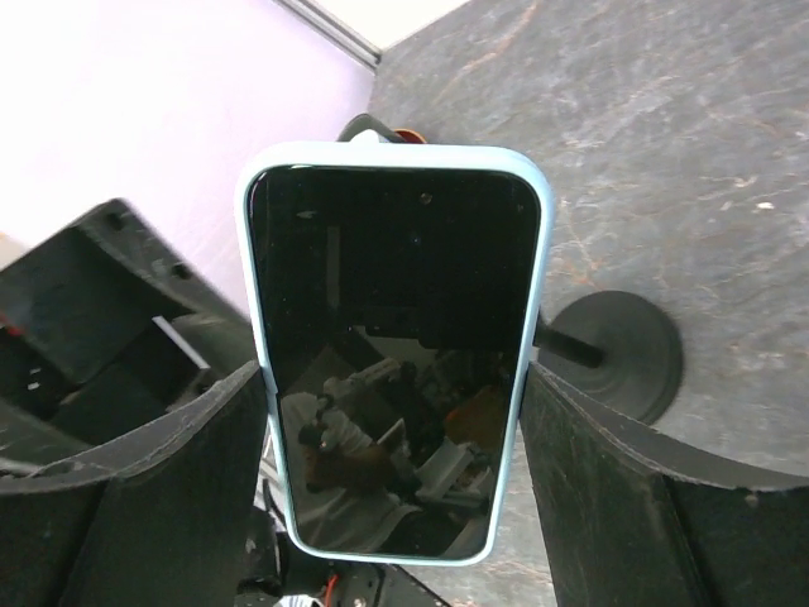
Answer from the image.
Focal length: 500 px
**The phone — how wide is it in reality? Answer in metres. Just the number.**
0.074

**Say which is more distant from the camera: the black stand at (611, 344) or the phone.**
black stand

